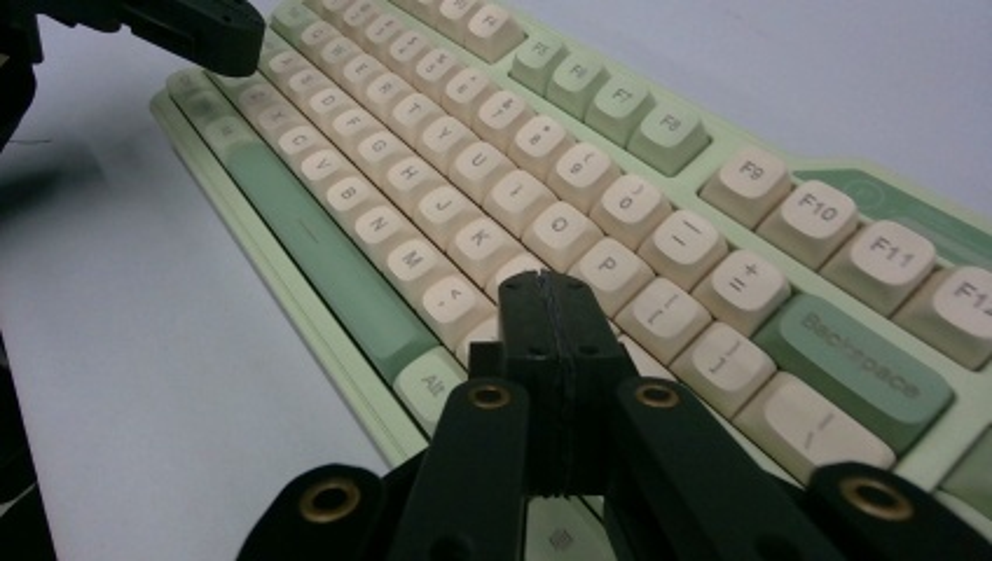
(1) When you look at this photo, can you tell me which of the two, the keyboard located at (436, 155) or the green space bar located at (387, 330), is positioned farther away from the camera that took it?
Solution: the keyboard
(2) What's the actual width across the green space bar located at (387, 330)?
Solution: 0.7 in
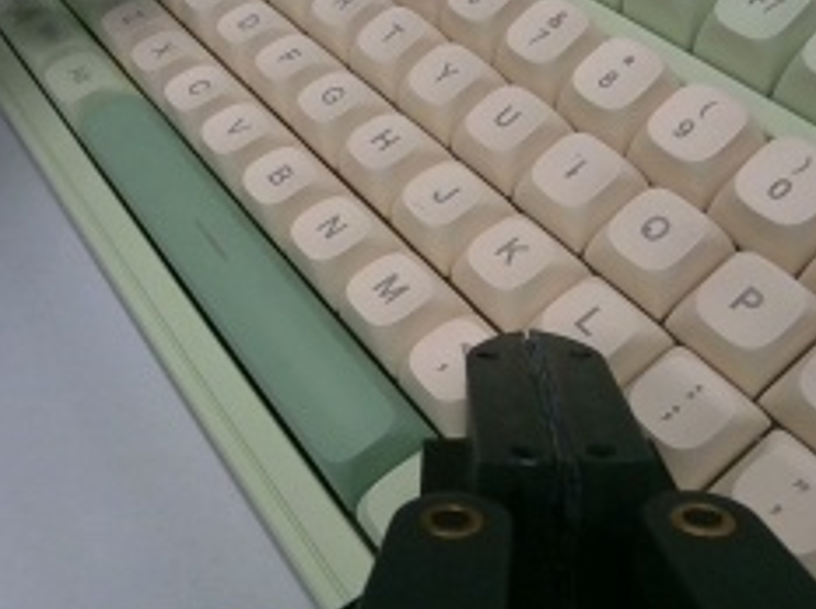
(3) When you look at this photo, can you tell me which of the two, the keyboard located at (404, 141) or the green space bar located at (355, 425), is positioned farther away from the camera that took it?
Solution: the keyboard
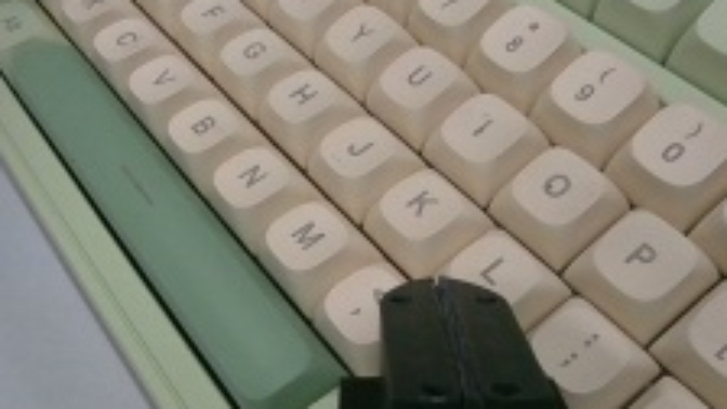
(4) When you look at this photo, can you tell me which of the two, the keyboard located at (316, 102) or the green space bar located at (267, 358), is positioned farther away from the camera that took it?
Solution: the keyboard
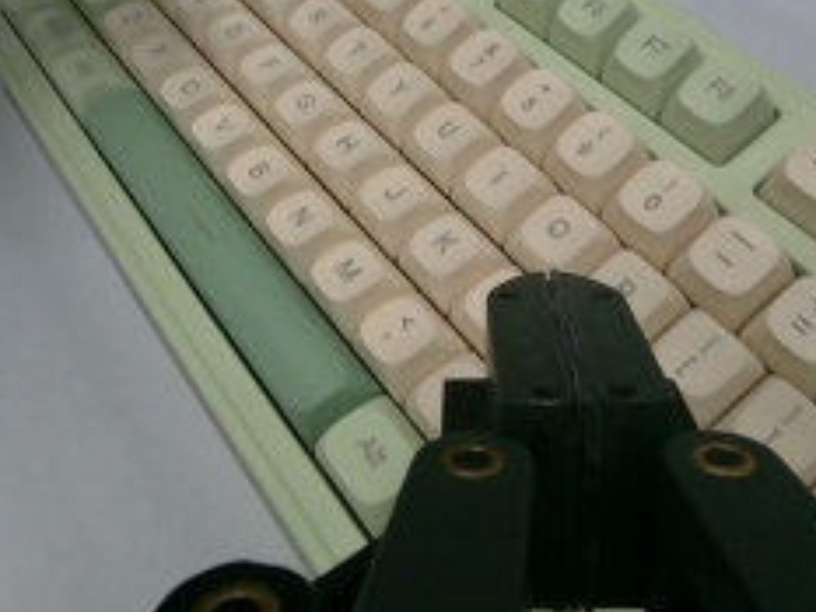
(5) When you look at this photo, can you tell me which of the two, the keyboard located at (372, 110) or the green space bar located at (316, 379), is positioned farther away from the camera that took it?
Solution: the keyboard
